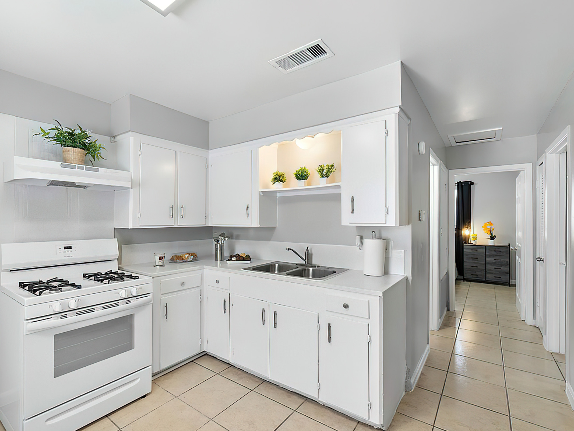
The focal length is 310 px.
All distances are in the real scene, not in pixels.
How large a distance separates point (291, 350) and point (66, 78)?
2851 mm

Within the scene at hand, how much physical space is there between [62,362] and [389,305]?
2.22 m

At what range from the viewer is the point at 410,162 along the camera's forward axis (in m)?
2.59

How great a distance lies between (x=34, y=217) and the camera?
2510 mm

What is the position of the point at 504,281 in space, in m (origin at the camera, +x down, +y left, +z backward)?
(1.34, -4.43, -6.55)

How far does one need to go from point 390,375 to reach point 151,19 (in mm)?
2718

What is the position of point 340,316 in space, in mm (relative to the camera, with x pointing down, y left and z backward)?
(713, -373, -2229)

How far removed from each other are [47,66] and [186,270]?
1957mm

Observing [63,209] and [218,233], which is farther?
[218,233]

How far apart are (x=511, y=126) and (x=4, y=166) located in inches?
204

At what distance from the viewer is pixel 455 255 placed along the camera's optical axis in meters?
7.32

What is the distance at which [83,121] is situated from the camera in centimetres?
285

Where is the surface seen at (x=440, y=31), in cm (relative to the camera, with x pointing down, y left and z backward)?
(-112, -93, -194)

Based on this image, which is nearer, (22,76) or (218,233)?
(22,76)

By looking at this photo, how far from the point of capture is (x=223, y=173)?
3.46 metres

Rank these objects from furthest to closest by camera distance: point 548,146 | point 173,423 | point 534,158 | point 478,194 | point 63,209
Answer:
point 478,194 > point 534,158 > point 548,146 > point 63,209 > point 173,423

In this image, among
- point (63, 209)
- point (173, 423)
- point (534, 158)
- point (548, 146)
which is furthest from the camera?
point (534, 158)

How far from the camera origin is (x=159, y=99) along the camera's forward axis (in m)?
2.97

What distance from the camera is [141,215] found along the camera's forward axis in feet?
9.58

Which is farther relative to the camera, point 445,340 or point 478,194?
point 478,194

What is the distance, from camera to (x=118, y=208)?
298 cm

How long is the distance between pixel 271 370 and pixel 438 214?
2889 mm

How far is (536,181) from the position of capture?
4104mm
